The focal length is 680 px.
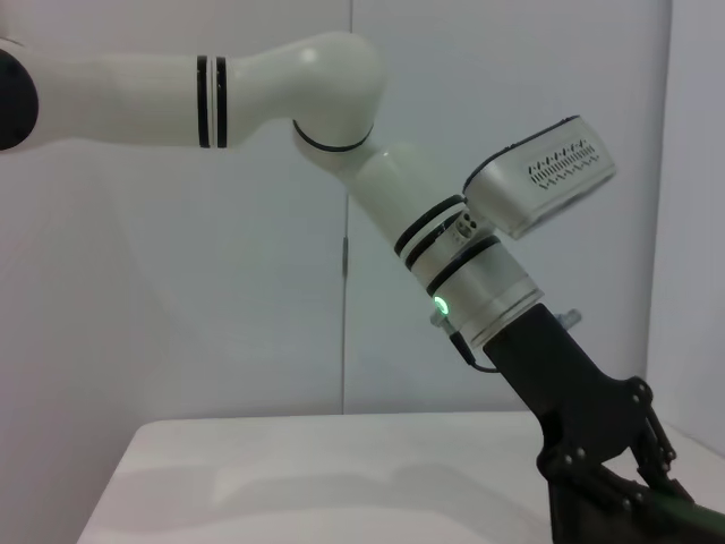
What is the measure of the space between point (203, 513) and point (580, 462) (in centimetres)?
31.0

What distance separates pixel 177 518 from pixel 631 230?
1.959 feet

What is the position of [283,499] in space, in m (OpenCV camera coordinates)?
(-0.074, 0.192, 0.588)

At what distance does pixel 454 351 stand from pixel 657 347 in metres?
0.246

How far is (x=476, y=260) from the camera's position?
44.1 centimetres

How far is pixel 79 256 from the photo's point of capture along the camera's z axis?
0.699 meters

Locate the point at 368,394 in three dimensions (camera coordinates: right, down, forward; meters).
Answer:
(-0.002, 0.141, 0.799)

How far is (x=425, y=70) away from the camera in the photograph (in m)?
0.745

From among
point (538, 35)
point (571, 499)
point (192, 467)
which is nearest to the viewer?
point (571, 499)

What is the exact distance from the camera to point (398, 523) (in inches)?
22.07

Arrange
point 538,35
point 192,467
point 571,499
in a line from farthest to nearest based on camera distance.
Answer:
point 538,35 → point 192,467 → point 571,499

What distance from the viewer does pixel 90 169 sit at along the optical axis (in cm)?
68.8

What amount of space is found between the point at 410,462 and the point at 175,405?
0.865 ft

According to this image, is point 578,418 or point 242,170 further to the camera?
point 242,170

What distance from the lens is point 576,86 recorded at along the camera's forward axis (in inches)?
30.77

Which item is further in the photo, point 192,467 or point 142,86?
point 192,467

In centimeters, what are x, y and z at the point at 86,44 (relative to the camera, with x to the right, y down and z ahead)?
(-27.2, -22.0, 66.6)

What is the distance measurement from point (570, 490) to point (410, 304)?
40.7 centimetres

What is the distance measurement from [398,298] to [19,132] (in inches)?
18.52

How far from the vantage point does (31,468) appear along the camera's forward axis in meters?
0.718

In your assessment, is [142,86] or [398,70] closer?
[142,86]

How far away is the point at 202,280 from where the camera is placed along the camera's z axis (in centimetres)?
73.3

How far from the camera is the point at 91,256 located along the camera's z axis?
0.702 m
